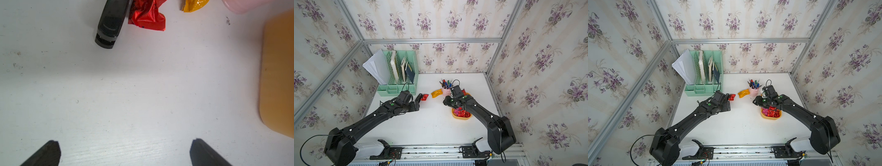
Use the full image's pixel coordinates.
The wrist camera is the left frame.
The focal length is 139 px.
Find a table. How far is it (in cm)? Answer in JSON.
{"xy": [123, 84], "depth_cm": 21.8}
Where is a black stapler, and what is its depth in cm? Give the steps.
Pixel: (115, 8)
Edge pixels: (105, 4), (126, 12)
Size in pixels = √((126 - 105)² + (12 - 4)²) = 22 px
Physical size ≈ 2.9 cm
Distance = focal length × physical size / size in pixels = 139 × 2.9 / 22 = 18.3 cm
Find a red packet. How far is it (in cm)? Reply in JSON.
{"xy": [149, 3], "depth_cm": 19.6}
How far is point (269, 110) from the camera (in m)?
0.26
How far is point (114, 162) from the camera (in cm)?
20.8
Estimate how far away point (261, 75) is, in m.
0.28
